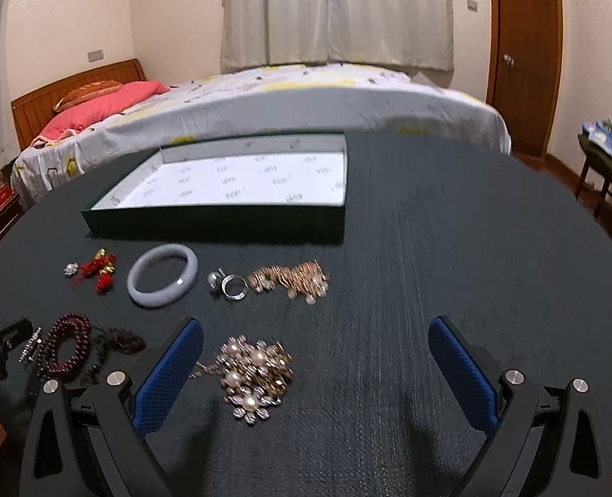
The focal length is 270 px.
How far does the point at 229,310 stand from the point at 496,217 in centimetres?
28.8

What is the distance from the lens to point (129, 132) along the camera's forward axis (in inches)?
25.25

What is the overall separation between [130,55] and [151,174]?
2295 mm

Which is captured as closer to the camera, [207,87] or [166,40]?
[207,87]

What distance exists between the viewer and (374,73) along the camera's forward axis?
110.3 centimetres

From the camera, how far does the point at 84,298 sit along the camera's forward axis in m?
0.198

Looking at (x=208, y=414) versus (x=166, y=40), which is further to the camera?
(x=166, y=40)

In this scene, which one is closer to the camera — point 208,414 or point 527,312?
point 208,414

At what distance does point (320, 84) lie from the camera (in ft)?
1.896

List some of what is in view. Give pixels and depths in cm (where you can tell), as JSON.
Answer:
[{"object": "bed", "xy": [271, 99], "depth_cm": 56.8}, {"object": "wooden door", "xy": [525, 46]}, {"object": "open green box", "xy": [227, 219], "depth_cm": 23.7}, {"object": "silver ring", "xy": [233, 288]}, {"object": "chair", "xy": [609, 166]}, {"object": "grey bangle", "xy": [162, 274]}]

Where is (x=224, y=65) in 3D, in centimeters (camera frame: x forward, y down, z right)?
(166.1, -137.7, -63.5)

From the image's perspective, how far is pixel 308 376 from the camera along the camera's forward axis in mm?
146

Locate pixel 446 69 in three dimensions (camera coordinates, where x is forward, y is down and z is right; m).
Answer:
(1.461, -1.287, 1.003)

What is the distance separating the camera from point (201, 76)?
5.750 ft

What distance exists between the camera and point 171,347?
0.084 m

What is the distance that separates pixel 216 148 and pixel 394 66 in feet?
5.783

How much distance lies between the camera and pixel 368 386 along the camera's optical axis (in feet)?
0.451

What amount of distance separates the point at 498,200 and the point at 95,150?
3.496 feet
